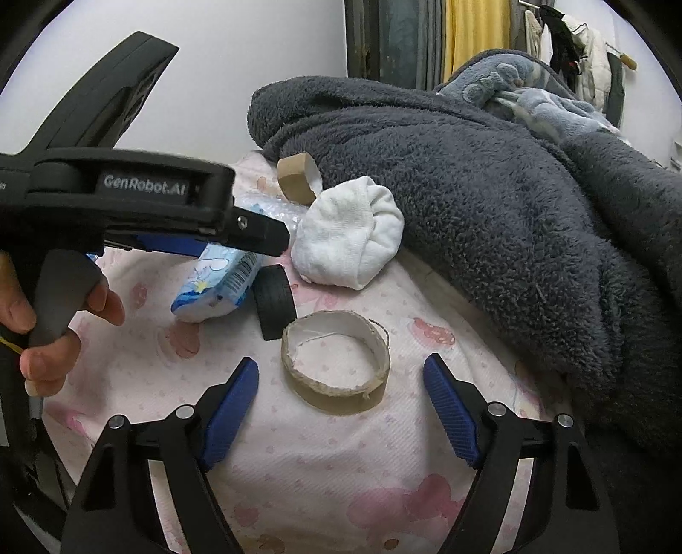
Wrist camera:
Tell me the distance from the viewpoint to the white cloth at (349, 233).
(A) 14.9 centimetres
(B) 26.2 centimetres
A
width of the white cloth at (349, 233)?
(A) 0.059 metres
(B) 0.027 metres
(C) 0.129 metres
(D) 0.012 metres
A
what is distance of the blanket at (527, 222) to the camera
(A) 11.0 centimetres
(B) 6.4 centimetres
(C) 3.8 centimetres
A
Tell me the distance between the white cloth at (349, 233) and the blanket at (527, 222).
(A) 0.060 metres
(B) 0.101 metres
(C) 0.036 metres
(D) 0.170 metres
B
